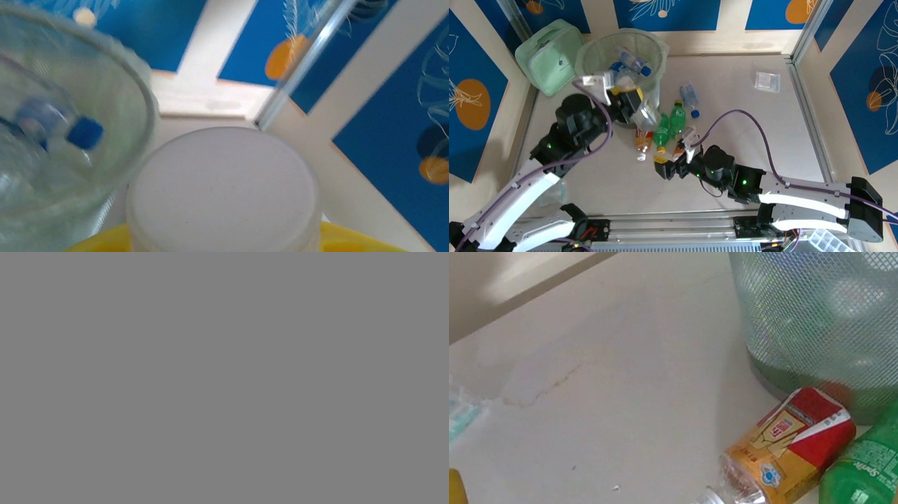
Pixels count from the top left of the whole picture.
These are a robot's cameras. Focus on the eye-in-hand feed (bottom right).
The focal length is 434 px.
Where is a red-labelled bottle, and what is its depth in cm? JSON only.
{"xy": [791, 449], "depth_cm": 30.3}
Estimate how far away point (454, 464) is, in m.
0.423
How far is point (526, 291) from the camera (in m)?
0.707
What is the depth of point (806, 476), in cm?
30.2
